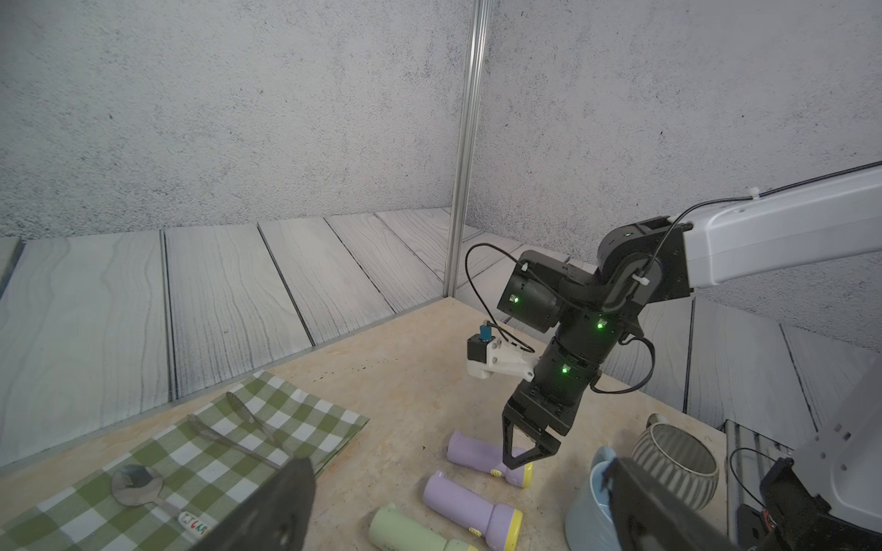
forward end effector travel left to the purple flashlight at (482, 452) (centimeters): 24
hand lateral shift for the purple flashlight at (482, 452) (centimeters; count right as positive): 4
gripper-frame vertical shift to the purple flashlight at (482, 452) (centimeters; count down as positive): 31
